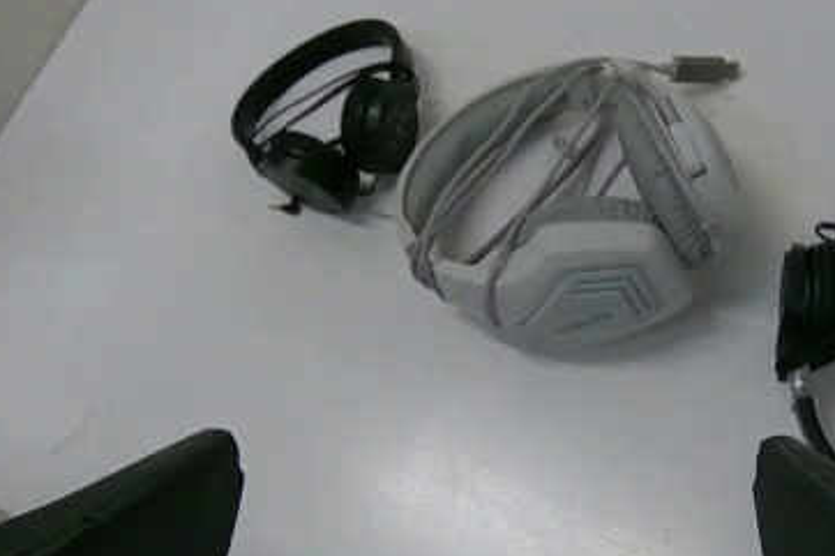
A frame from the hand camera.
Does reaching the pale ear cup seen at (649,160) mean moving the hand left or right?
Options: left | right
right
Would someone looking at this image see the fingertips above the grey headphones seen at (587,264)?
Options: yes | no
no
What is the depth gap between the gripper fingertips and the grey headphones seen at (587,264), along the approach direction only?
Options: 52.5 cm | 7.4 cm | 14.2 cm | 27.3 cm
27.3 cm
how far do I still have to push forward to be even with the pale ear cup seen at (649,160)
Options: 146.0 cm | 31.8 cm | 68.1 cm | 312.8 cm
31.8 cm
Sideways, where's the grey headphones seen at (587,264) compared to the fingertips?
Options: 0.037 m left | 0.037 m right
0.037 m right
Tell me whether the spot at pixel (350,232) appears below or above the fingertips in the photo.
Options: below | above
above
